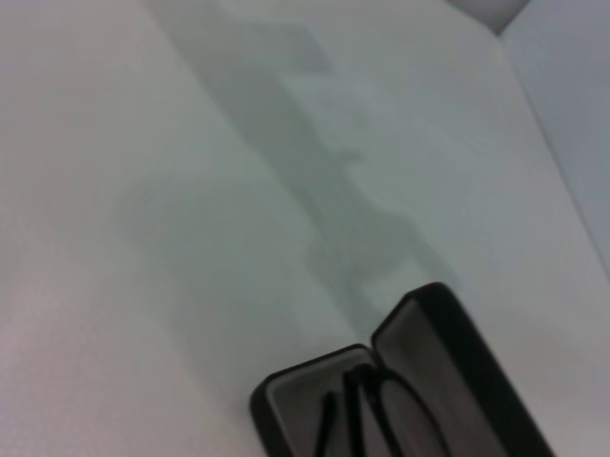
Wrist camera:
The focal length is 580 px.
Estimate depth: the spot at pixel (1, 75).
approx. 0.245 metres
